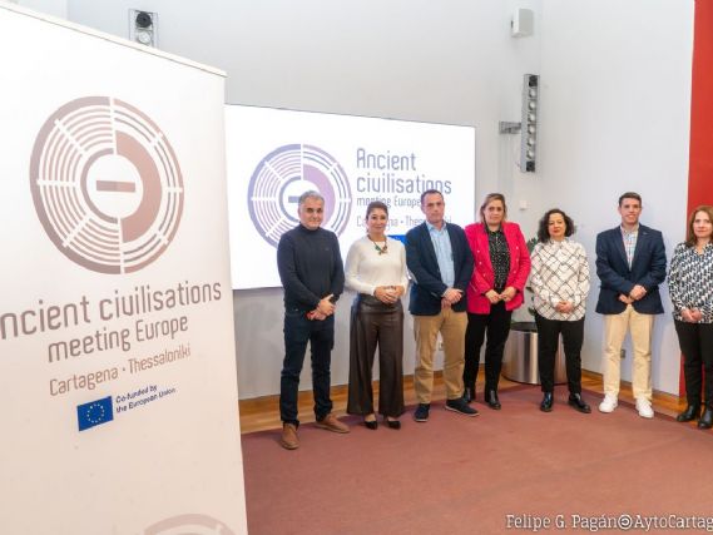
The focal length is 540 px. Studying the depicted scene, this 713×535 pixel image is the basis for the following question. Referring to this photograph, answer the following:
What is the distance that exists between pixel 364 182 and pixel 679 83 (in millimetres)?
2479

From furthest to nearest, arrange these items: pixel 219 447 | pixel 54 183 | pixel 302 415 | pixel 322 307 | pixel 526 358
1. pixel 526 358
2. pixel 302 415
3. pixel 322 307
4. pixel 219 447
5. pixel 54 183

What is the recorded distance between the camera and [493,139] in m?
5.13

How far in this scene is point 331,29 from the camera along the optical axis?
14.0ft

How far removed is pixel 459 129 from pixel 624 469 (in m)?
3.02

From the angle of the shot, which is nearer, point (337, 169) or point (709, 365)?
point (709, 365)

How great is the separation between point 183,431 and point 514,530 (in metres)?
1.59

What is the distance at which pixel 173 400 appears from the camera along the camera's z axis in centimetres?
161

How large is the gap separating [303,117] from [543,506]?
3.04 meters

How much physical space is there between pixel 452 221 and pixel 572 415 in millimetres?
1868

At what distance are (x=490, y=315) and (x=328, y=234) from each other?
1367mm

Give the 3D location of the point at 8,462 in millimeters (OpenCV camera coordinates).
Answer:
(-796, 447, 1216)

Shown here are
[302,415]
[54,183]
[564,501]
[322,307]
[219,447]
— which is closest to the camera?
[54,183]

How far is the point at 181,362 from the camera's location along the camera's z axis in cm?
163

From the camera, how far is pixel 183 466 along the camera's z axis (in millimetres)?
1643

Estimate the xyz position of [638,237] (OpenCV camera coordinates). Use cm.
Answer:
(202, -22, 395)

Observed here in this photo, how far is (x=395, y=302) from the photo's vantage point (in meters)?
3.61

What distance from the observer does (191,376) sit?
5.47ft

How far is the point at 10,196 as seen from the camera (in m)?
1.20

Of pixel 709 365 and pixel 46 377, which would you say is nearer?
pixel 46 377

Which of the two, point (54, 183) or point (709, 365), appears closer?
point (54, 183)

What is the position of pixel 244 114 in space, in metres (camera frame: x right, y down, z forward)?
(-0.81, -1.11, 3.90)

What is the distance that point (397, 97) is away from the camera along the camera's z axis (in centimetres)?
458
